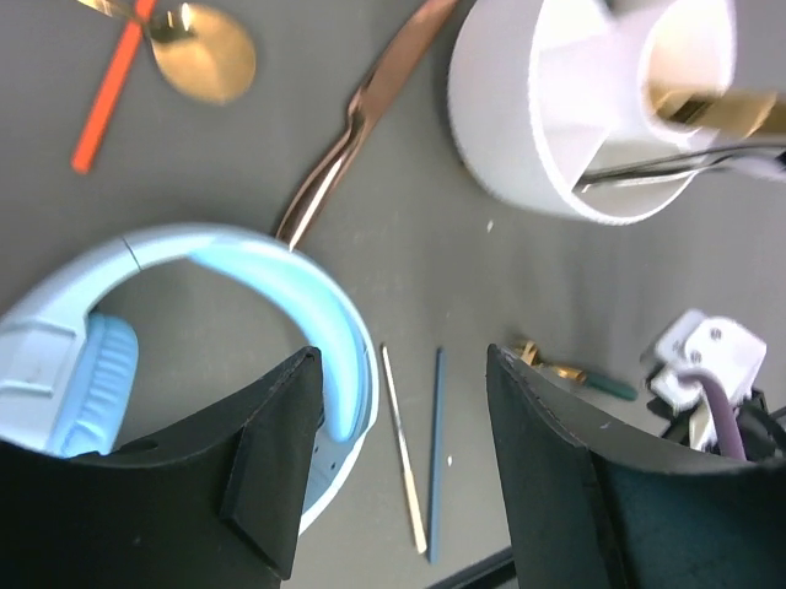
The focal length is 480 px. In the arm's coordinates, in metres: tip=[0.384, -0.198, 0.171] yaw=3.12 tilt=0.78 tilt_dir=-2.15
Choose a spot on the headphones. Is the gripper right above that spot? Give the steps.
Headphones: at (246, 270)
Going straight down, the gripper lands at: (303, 289)
Offset right in the picture: about -0.027 m
Offset up in the picture: about 0.012 m
Picture right, in the arm's axes = (cos(yaw), sin(yaw)) = (cos(3.12), sin(3.12)) = (-1.000, 0.022)
Picture up, in the arm's axes = (-sin(yaw), cos(yaw)) = (-0.022, -1.000)
Move = offset right * picture right + offset up * picture up = -0.027 * (-1.000, 0.022) + 0.012 * (-0.022, -1.000) = (0.027, -0.013) m
Goal = tip + move = (0.384, -0.198) + (0.027, -0.013) = (0.411, -0.211) m
Length of the move = sqrt(0.027^2 + (-0.013)^2) = 0.030 m
Lined up (within 0.02 m)? 0.030 >= 0.02, so no
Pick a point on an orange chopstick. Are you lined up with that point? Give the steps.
Orange chopstick: at (108, 92)
Going straight down, the gripper lands at: (303, 289)
Offset right in the picture: about -0.078 m
Offset up in the picture: about 0.095 m
Picture right, in the arm's axes = (cos(yaw), sin(yaw)) = (cos(3.12), sin(3.12)) = (-1.000, 0.022)
Picture up, in the arm's axes = (-sin(yaw), cos(yaw)) = (-0.022, -1.000)
Move = offset right * picture right + offset up * picture up = -0.078 * (-1.000, 0.022) + 0.095 * (-0.022, -1.000) = (0.076, -0.097) m
Goal = tip + move = (0.384, -0.198) + (0.076, -0.097) = (0.460, -0.295) m
Length of the move = sqrt(0.076^2 + (-0.097)^2) = 0.123 m
Lined up (within 0.02 m)? 0.123 >= 0.02, so no
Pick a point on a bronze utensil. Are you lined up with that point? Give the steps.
Bronze utensil: at (356, 123)
Going straight down, the gripper lands at: (303, 289)
Offset right in the picture: about 0.046 m
Offset up in the picture: about 0.087 m
Picture right, in the arm's axes = (cos(yaw), sin(yaw)) = (cos(3.12), sin(3.12)) = (-1.000, 0.022)
Picture up, in the arm's axes = (-sin(yaw), cos(yaw)) = (-0.022, -1.000)
Move = offset right * picture right + offset up * picture up = 0.046 * (-1.000, 0.022) + 0.087 * (-0.022, -1.000) = (-0.048, -0.086) m
Goal = tip + move = (0.384, -0.198) + (-0.048, -0.086) = (0.336, -0.284) m
Length of the move = sqrt((-0.048)^2 + (-0.086)^2) = 0.098 m
Lined up (within 0.02 m)? 0.098 >= 0.02, so no
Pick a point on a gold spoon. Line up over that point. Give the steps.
Gold spoon: at (203, 55)
Going straight down, the gripper lands at: (303, 289)
Offset right in the picture: about -0.037 m
Offset up in the picture: about 0.110 m
Picture right, in the arm's axes = (cos(yaw), sin(yaw)) = (cos(3.12), sin(3.12)) = (-1.000, 0.022)
Picture up, in the arm's axes = (-sin(yaw), cos(yaw)) = (-0.022, -1.000)
Move = offset right * picture right + offset up * picture up = -0.037 * (-1.000, 0.022) + 0.110 * (-0.022, -1.000) = (0.035, -0.111) m
Goal = tip + move = (0.384, -0.198) + (0.035, -0.111) = (0.419, -0.309) m
Length of the move = sqrt(0.035^2 + (-0.111)^2) = 0.116 m
Already lined up (within 0.02 m)? 0.116 >= 0.02, so no
